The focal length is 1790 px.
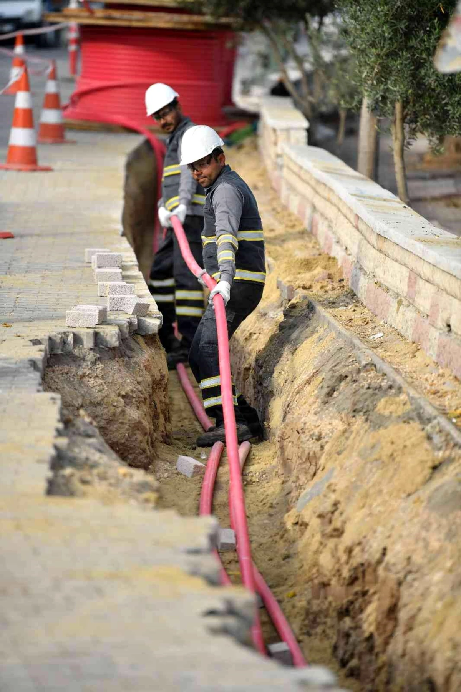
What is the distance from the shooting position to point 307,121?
2294 cm

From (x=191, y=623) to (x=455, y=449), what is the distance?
2.59 m

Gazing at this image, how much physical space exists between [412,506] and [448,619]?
3.80 feet

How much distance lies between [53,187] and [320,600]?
1166cm

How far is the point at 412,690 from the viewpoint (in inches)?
258

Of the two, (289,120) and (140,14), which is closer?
(289,120)

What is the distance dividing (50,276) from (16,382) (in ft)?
13.7

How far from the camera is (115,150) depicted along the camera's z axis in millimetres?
23922

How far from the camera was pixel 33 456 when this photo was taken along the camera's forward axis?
7.22m

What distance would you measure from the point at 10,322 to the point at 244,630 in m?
5.47

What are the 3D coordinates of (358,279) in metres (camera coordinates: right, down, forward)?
(0.90, -0.47, 12.59)

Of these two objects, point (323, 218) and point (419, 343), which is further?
point (323, 218)

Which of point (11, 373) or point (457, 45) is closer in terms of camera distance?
point (11, 373)

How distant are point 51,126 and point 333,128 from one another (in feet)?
20.8

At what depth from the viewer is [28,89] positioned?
70.0 ft

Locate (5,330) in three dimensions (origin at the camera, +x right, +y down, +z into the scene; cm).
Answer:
(-132, -9, 1048)

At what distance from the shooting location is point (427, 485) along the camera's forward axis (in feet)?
24.8

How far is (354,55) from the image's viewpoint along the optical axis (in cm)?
1525

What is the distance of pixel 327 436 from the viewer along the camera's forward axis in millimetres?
9695

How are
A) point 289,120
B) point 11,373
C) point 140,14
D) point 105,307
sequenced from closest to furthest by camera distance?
point 11,373 → point 105,307 → point 289,120 → point 140,14

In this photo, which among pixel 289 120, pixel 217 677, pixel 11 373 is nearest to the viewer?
pixel 217 677

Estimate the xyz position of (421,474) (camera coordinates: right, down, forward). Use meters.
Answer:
(0.82, 0.55, 7.70)

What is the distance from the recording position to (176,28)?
82.5 feet
